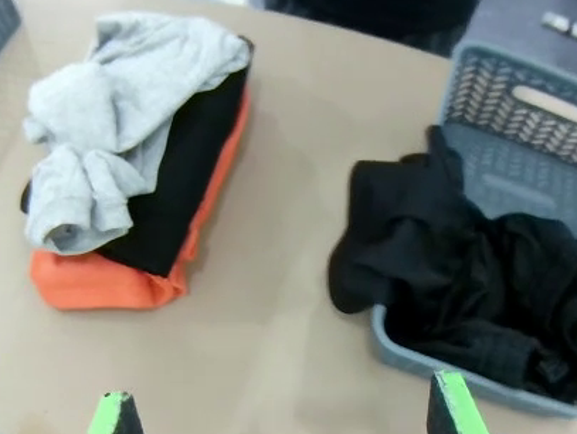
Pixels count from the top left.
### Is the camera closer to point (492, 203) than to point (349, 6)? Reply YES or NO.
YES

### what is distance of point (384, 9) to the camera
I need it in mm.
736

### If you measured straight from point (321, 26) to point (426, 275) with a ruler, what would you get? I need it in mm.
396

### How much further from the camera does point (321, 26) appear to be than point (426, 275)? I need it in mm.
268

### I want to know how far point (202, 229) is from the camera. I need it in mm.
522

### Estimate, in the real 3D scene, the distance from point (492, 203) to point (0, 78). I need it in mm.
657

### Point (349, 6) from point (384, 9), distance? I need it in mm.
54

